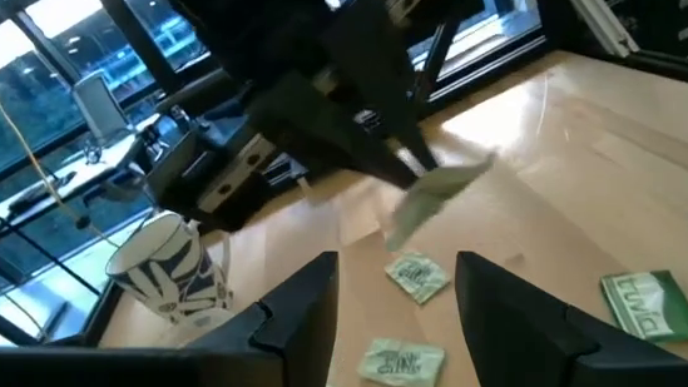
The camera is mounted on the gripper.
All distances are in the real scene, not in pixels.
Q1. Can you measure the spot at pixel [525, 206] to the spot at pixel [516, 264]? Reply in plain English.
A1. Just about 0.069 m.

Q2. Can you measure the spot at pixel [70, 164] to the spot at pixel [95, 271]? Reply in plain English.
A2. Just about 1.098 m.

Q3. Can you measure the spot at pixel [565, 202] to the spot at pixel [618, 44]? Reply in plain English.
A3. Just about 0.265 m.

